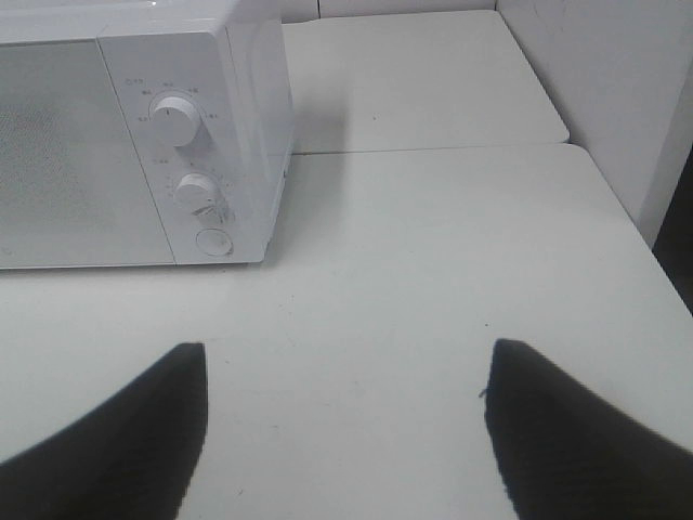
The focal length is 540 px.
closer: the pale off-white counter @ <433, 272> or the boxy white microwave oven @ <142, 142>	the boxy white microwave oven
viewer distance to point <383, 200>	65.8 cm
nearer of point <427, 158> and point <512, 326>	point <512, 326>
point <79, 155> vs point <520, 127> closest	point <79, 155>
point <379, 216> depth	63.6 cm
